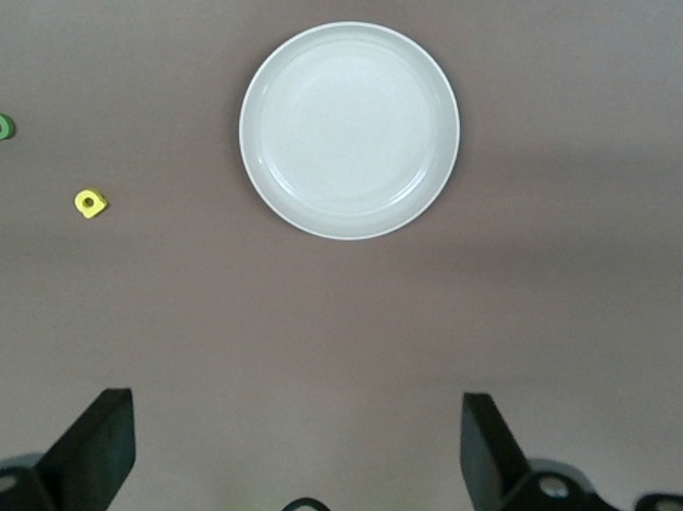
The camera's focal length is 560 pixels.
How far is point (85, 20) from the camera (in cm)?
49.6
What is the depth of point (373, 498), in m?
0.649
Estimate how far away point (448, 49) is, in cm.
50.4
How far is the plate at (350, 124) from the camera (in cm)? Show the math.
Real size ≈ 19.7 cm
Edge pixels: (239, 130), (458, 130)
Size in pixels = 458 - 239 = 219 px
Distance from the camera = focal length × real size / size in pixels = 560 × 19.7 / 219 = 50.4 cm
